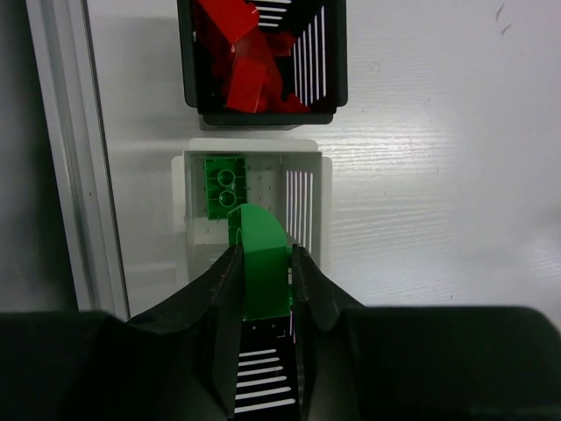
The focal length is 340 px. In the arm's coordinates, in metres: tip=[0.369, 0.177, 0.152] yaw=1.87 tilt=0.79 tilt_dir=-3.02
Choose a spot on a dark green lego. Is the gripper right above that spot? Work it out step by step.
Dark green lego: at (264, 267)
Going straight down, the gripper lands at: (268, 253)
Gap right in the picture ≈ -0.003 m
Gap up in the picture ≈ -0.003 m
Picture right, in the arm's axes = (cos(yaw), sin(yaw)) = (cos(1.87), sin(1.87)) = (-0.295, 0.956)
Picture up, in the arm's axes = (-sin(yaw), cos(yaw)) = (-0.956, -0.295)
Move = gap right · picture right + gap up · picture up = -0.003 · (-0.295, 0.956) + (-0.003) · (-0.956, -0.295) = (0.004, -0.002) m
New position = tip + move = (0.369, 0.177) + (0.004, -0.002) = (0.373, 0.175) m
Length of the move = √(0.004² + (-0.002)²) = 0.004 m
Lined up (within 0.02 m)? 0.004 < 0.02, so yes
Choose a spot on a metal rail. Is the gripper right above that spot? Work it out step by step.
Metal rail: at (80, 175)
Going straight down, the gripper lands at: (268, 253)
Gap right in the picture ≈ -0.137 m
Gap up in the picture ≈ 0.036 m
Picture right, in the arm's axes = (cos(yaw), sin(yaw)) = (cos(1.87), sin(1.87)) = (-0.295, 0.956)
Picture up, in the arm's axes = (-sin(yaw), cos(yaw)) = (-0.956, -0.295)
Move = gap right · picture right + gap up · picture up = -0.137 · (-0.295, 0.956) + 0.036 · (-0.956, -0.295) = (0.006, -0.142) m
New position = tip + move = (0.369, 0.177) + (0.006, -0.142) = (0.375, 0.035) m
Length of the move = √(0.006² + (-0.142)²) = 0.142 m
Lined up (within 0.02 m)? 0.142 ≥ 0.02, so no
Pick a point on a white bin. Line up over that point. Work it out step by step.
White bin: at (302, 153)
Going straight down, the gripper lands at: (268, 253)
Gap right in the picture ≈ 0.028 m
Gap up in the picture ≈ 0.047 m
Picture right, in the arm's axes = (cos(yaw), sin(yaw)) = (cos(1.87), sin(1.87)) = (-0.295, 0.956)
Picture up, in the arm's axes = (-sin(yaw), cos(yaw)) = (-0.956, -0.295)
Move = gap right · picture right + gap up · picture up = 0.028 · (-0.295, 0.956) + 0.047 · (-0.956, -0.295) = (-0.053, 0.013) m
New position = tip + move = (0.369, 0.177) + (-0.053, 0.013) = (0.316, 0.190) m
Length of the move = √((-0.053)² + 0.013²) = 0.055 m
Lined up to begin with (within 0.02 m)? 0.055 ≥ 0.02, so no
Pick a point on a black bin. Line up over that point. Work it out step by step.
Black bin: at (337, 53)
Going straight down, the gripper lands at: (268, 253)
Gap right in the picture ≈ 0.043 m
Gap up in the picture ≈ 0.099 m
Picture right, in the arm's axes = (cos(yaw), sin(yaw)) = (cos(1.87), sin(1.87)) = (-0.295, 0.956)
Picture up, in the arm's axes = (-sin(yaw), cos(yaw)) = (-0.956, -0.295)
Move = gap right · picture right + gap up · picture up = 0.043 · (-0.295, 0.956) + 0.099 · (-0.956, -0.295) = (-0.107, 0.012) m
New position = tip + move = (0.369, 0.177) + (-0.107, 0.012) = (0.262, 0.189) m
Length of the move = √((-0.107)² + 0.012²) = 0.108 m
Lined up to begin with (within 0.02 m)? 0.108 ≥ 0.02, so no
